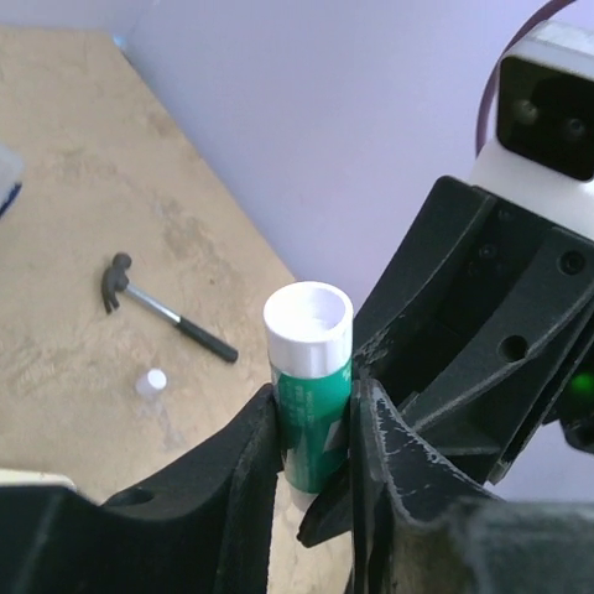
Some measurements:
Looking at the picture, what's the actual width of the glue stick at pixel (309,312) (cm)? Use a full sentence.

From the image, the width of the glue stick at pixel (309,312) is estimated at 1.8 cm.

Which lies at the greater depth: the white cap at pixel (152,383) or the glue stick at pixel (309,312)? Use a full sentence.

For the white cap at pixel (152,383) versus the glue stick at pixel (309,312), the deeper object is the white cap.

Between the white cap at pixel (152,383) and the glue stick at pixel (309,312), what's the distance (cm)? Use a full sentence.

In the real scene, the white cap at pixel (152,383) and the glue stick at pixel (309,312) are separated by 40.4 cm, point to point.

